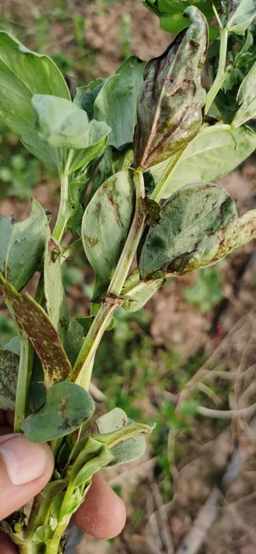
### Depth of the plant stalk seen at [113, 291] from the viewer, in centimetres?
Roughly 26.8 cm

### need width of the plant stalk seen at [113, 291]
(in centimetres)
Roughly 0.7 cm

